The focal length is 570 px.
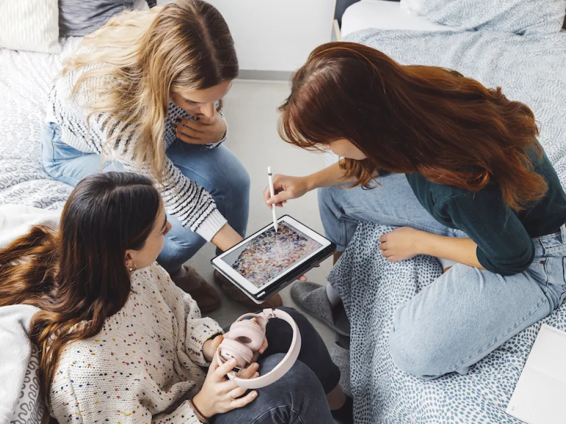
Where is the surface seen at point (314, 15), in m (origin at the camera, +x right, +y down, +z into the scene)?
(0.14, -0.89, 2.58)

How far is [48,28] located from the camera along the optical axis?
1.94 m

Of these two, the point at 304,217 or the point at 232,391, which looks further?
the point at 304,217

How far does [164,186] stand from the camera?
4.33 feet

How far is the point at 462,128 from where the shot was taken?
981mm

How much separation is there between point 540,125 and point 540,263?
2.39 ft

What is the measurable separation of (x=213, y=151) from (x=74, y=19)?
0.85m

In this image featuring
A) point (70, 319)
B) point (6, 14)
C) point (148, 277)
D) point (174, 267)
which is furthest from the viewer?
point (6, 14)

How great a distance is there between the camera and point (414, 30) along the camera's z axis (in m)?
2.18

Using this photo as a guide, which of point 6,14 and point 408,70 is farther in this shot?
point 6,14

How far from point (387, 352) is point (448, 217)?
13.3 inches

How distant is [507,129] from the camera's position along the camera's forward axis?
40.5 inches

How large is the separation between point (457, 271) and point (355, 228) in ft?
1.24

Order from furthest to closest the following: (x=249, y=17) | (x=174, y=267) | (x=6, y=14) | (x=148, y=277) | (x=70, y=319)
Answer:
(x=249, y=17), (x=6, y=14), (x=174, y=267), (x=148, y=277), (x=70, y=319)

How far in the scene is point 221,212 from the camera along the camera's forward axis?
163 centimetres

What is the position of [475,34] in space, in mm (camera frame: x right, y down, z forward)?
(722, -667, 2174)

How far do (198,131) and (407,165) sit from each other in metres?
0.71

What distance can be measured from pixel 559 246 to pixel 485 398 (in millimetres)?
344

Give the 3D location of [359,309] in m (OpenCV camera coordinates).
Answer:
(0.19, 0.25, 1.46)

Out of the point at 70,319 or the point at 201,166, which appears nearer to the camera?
the point at 70,319

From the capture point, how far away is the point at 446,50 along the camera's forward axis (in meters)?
2.05

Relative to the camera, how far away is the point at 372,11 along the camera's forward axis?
236 centimetres

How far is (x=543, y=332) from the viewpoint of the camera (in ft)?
3.81
